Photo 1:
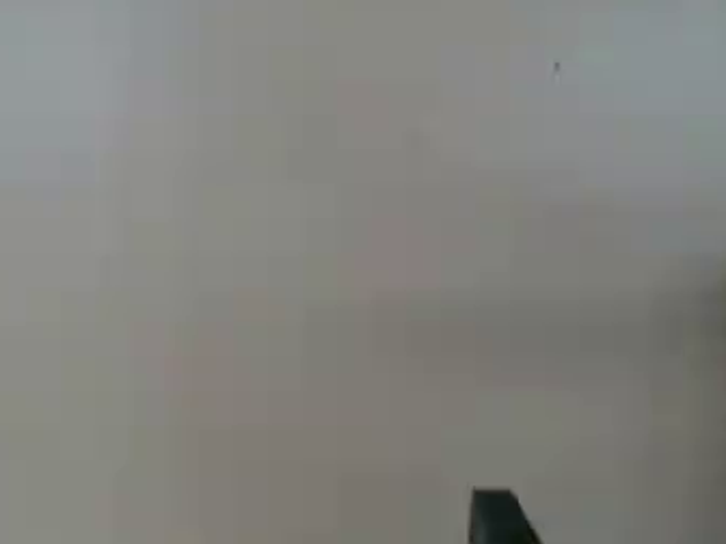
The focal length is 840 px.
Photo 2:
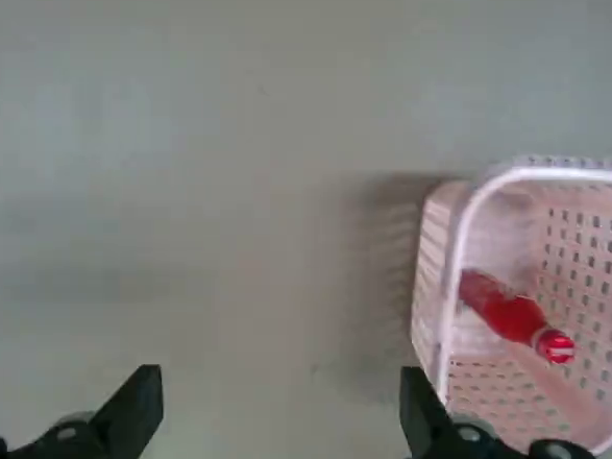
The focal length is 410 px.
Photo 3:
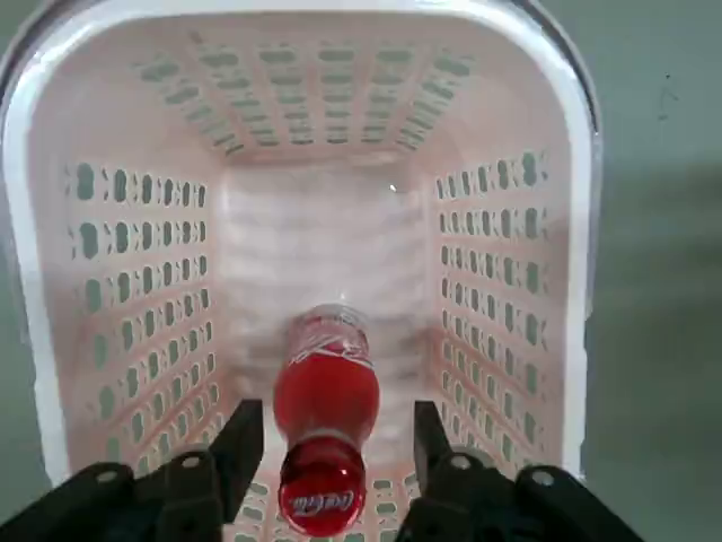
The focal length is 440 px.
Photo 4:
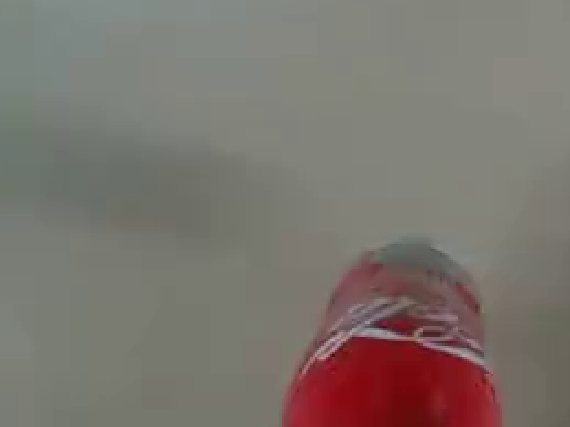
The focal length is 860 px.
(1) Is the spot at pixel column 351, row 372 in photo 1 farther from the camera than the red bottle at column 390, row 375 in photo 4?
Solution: Yes
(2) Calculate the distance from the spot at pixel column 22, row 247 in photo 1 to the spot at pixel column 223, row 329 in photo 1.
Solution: 15.6 cm
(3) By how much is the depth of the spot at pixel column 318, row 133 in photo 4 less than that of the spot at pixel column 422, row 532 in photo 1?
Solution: 11.9 cm
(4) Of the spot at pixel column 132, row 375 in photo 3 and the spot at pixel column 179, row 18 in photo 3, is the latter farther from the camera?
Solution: No
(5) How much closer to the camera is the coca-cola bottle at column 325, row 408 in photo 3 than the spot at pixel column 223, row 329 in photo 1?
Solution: 42.7 cm
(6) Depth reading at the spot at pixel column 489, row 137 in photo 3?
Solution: 19.4 cm
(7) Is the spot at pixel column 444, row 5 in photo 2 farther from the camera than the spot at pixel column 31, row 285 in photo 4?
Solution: No
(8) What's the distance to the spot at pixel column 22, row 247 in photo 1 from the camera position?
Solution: 58.0 cm
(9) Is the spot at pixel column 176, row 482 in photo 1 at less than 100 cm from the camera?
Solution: Yes
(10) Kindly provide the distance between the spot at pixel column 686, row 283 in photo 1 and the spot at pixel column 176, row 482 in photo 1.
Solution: 40.1 cm
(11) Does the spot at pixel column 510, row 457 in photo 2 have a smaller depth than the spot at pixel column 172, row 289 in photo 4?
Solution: Yes
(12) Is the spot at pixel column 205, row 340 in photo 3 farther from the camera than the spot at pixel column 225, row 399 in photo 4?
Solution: No
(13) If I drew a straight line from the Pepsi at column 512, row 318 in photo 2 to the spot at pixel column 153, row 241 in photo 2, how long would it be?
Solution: 42.1 cm
